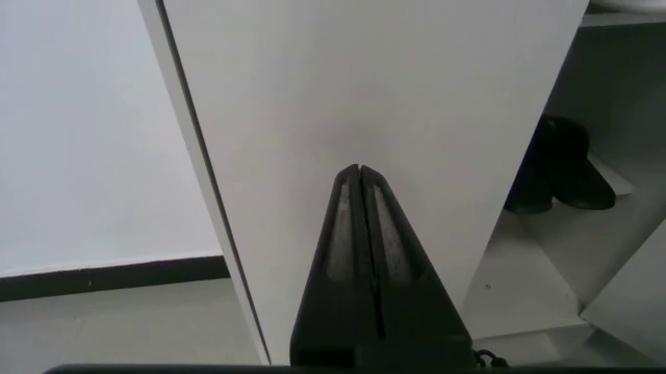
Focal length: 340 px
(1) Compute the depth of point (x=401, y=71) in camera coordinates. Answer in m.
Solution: 0.204 m
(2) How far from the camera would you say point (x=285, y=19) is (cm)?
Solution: 17.8 cm
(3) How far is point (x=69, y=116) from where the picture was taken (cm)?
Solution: 49.1 cm
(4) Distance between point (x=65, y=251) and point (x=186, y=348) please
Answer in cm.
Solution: 30.2 cm
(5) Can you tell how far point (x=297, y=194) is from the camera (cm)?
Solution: 24.6 cm
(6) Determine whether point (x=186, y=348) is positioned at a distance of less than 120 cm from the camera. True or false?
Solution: true
